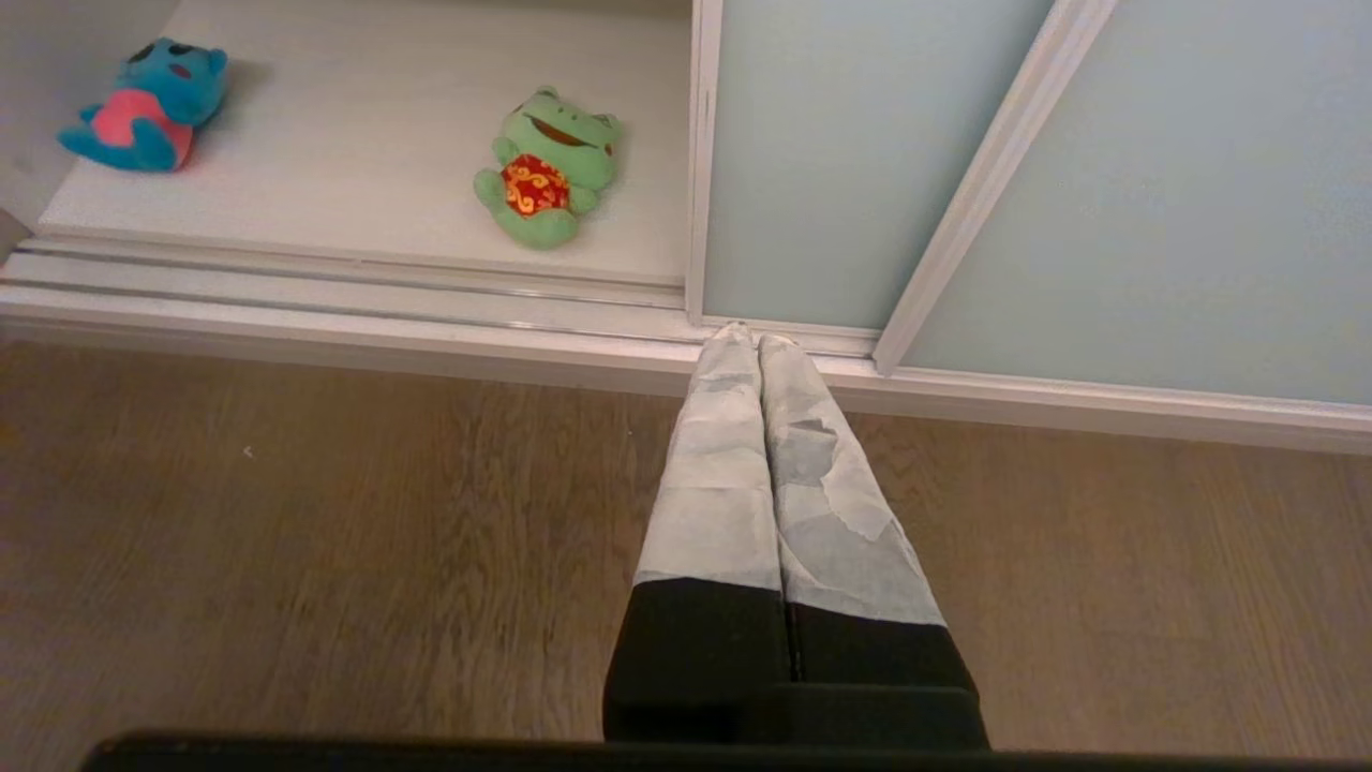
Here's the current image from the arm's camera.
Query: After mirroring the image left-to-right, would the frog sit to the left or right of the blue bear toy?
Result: Left.
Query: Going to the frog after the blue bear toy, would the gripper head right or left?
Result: Right.
